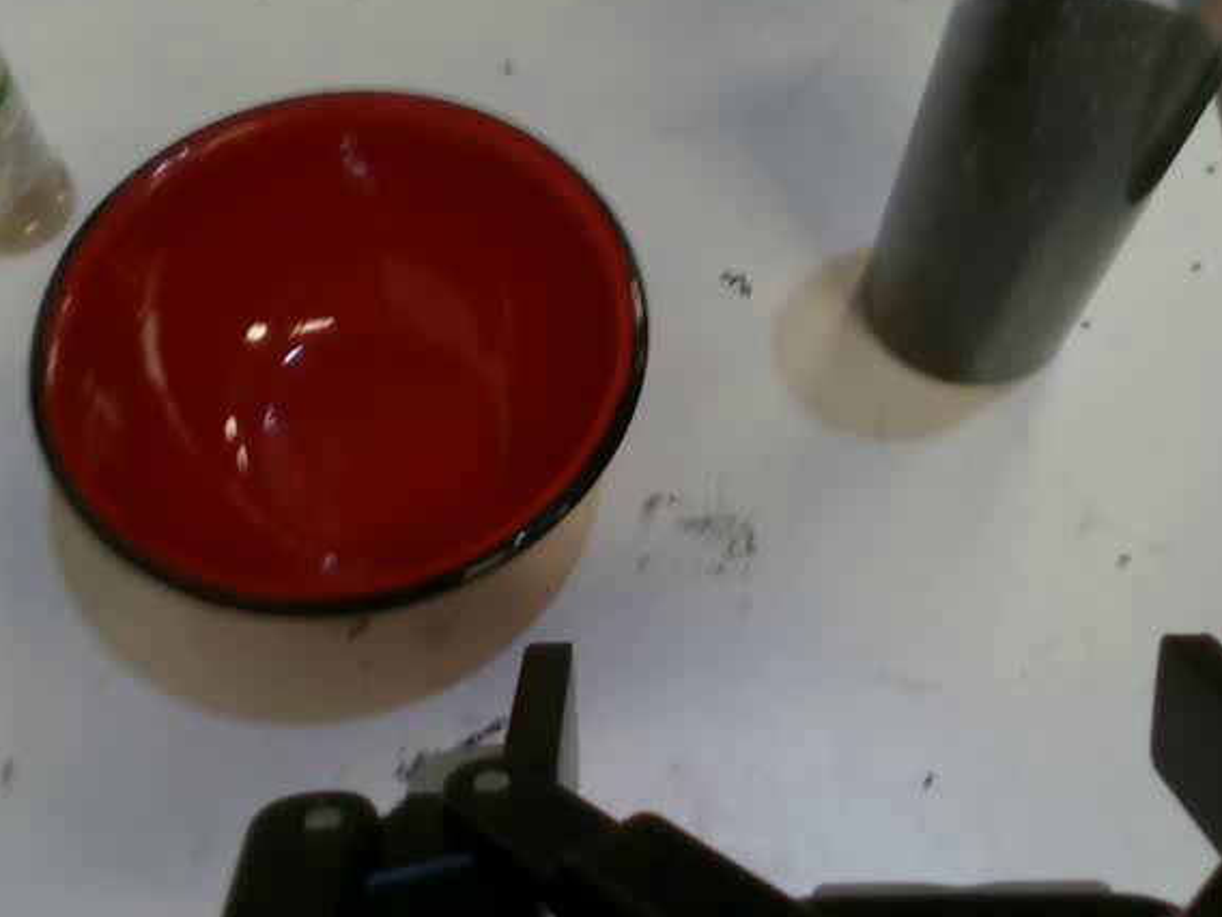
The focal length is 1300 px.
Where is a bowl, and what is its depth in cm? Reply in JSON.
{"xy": [336, 358], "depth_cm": 39.5}
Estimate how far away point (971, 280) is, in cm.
35.3
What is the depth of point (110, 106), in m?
0.44
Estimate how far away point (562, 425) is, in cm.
35.5
